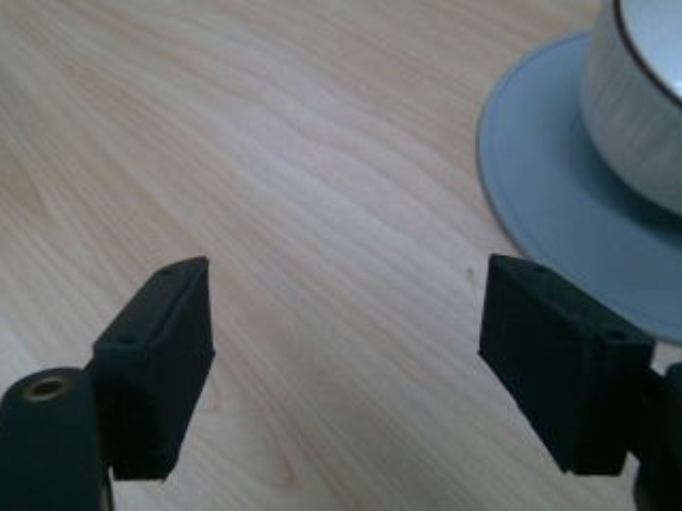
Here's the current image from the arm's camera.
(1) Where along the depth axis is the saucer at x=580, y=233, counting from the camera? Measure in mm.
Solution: 190 millimeters or so.
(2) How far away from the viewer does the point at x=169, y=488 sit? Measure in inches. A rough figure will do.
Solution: Its depth is about 6 inches.
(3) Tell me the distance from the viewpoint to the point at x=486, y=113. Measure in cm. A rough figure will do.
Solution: Roughly 22 centimeters.
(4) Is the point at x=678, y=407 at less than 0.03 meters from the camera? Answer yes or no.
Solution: no
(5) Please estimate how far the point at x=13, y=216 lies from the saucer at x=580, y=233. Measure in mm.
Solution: Looks like 241 millimeters.
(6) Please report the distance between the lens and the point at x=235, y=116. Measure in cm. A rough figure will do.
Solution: About 22 centimeters from the camera.
